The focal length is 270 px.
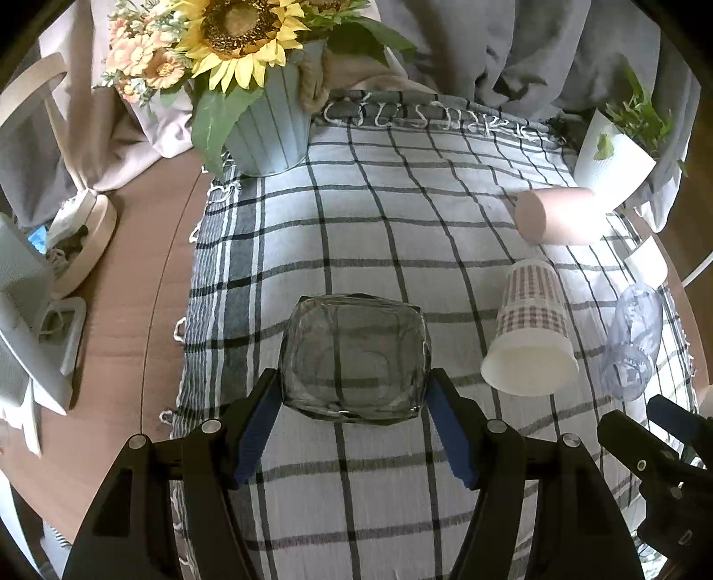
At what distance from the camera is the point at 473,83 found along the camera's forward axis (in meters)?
0.30

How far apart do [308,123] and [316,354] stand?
0.29 metres

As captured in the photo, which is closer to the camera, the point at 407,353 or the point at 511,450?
the point at 511,450

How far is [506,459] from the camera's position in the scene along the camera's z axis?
5.8 cm

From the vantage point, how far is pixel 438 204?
0.27m

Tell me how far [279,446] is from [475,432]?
0.14 meters

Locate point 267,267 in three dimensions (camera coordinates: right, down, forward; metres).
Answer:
(-0.075, -0.031, 0.229)

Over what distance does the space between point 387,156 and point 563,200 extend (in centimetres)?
21.8

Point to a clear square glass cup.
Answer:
(354, 357)

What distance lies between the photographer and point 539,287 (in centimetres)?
16.3

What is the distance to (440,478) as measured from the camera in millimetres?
154

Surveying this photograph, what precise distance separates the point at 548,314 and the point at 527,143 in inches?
16.38

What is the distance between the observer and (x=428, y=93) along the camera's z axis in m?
0.34

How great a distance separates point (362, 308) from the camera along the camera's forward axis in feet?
0.36

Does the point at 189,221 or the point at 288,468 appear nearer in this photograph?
the point at 288,468

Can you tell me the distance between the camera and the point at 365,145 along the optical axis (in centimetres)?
32.6

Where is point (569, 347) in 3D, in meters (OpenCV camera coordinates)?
(0.135, 0.028, 0.130)

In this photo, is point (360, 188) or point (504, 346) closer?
point (504, 346)
